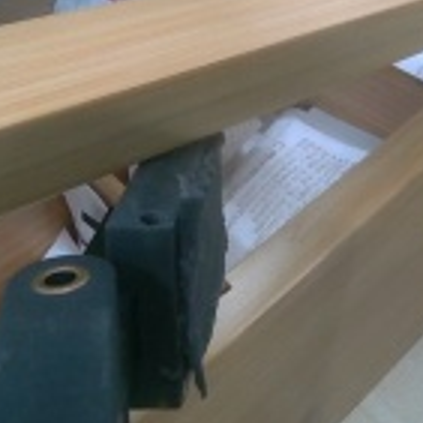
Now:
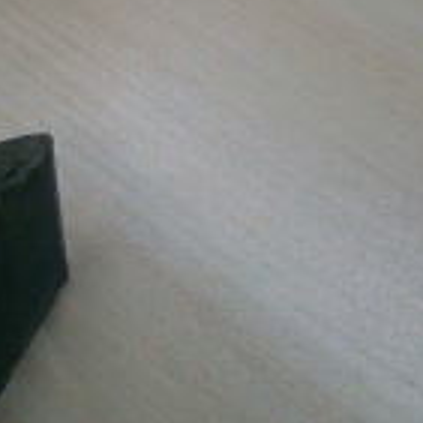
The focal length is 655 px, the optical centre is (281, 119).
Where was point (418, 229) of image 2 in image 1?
out of view
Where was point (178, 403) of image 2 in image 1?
out of view
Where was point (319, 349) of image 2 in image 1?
out of view
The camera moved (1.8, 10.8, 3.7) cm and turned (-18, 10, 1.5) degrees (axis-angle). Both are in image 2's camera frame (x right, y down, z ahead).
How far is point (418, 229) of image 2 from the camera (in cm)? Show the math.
Same point in image 1: out of view, so can't triangulate
Depth by eye ≈ 10.6 cm
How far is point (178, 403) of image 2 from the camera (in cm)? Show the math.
Same point in image 1: out of view, so can't triangulate
Depth by eye ≈ 9.3 cm
